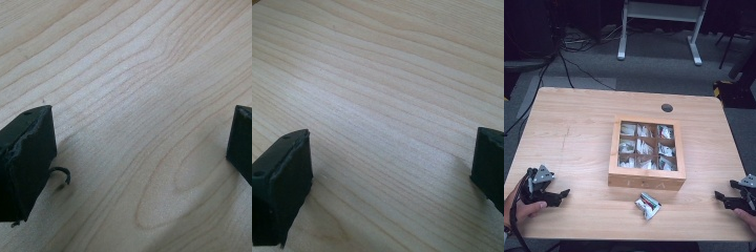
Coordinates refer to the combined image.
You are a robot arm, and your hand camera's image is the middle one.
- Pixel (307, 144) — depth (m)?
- ~0.083 m.
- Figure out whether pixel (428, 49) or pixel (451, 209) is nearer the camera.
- Pixel (451, 209).
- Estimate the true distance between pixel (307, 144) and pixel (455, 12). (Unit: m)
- ~0.144 m.
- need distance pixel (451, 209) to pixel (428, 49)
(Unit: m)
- ~0.096 m.
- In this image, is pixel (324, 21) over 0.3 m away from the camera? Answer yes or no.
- No.
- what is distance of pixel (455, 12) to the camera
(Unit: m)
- ~0.164 m.
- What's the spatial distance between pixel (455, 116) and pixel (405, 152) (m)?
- ~0.034 m.
